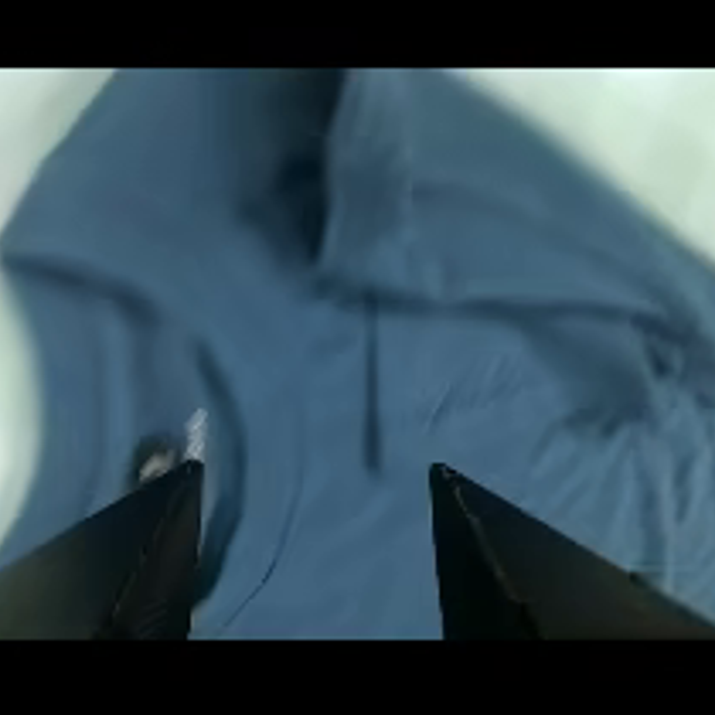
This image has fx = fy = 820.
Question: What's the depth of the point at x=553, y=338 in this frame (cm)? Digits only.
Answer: 35.3

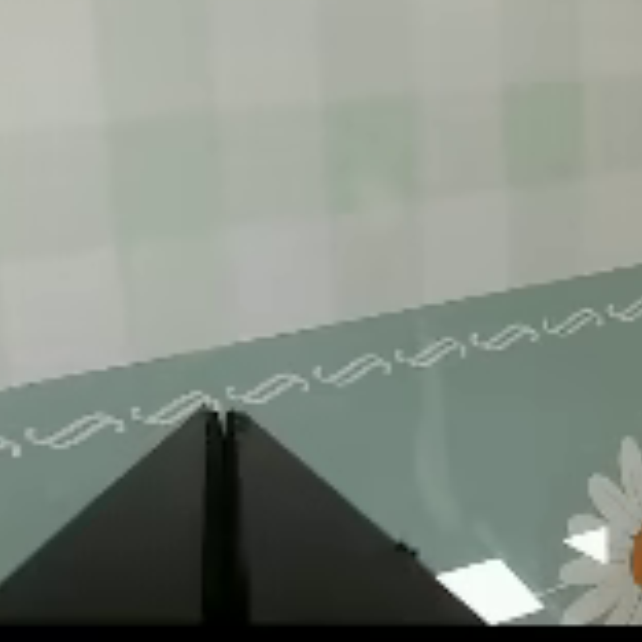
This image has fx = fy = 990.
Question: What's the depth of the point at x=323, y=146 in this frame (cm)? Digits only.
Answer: 34.4

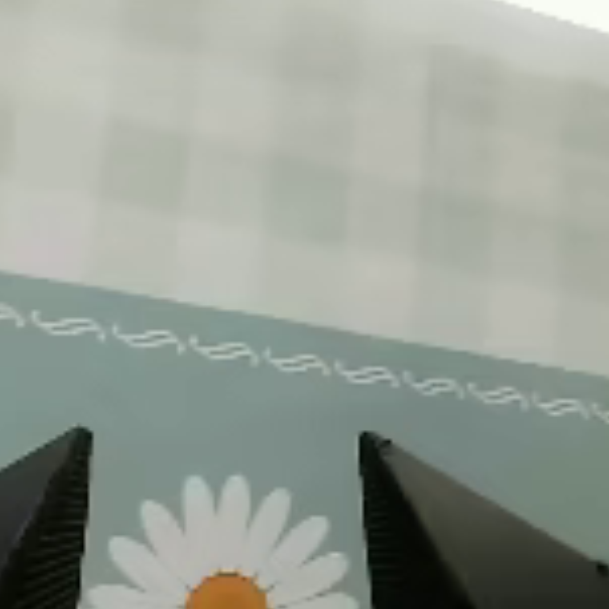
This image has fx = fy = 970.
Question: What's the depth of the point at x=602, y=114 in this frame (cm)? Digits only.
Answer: 52.8

